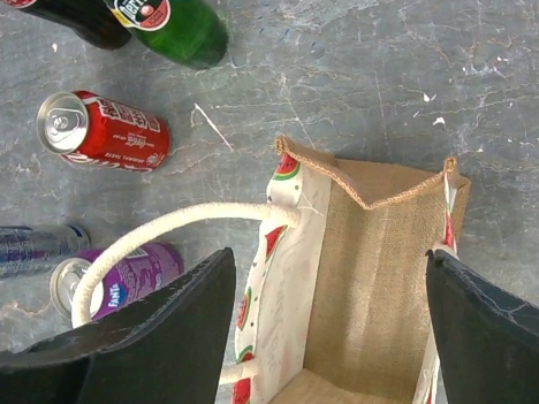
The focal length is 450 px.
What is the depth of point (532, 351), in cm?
7.1
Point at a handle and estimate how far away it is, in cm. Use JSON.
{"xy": [203, 212], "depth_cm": 28.1}
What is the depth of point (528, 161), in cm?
39.7
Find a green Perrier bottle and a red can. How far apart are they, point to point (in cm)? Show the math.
Green Perrier bottle: at (154, 5), depth ≈ 36.0 cm
Red can: at (85, 127), depth ≈ 37.3 cm
Difference in the image plane ≈ 11.5 cm
Depth difference = 37.3 − 36.0 = 1.3 cm
Distance = √(difference in the image plane² + depth difference²) = √(11.5² + 1.3²) = 11.6 cm
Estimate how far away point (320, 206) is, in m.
0.394
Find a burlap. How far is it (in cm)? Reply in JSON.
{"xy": [349, 399], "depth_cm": 35.3}
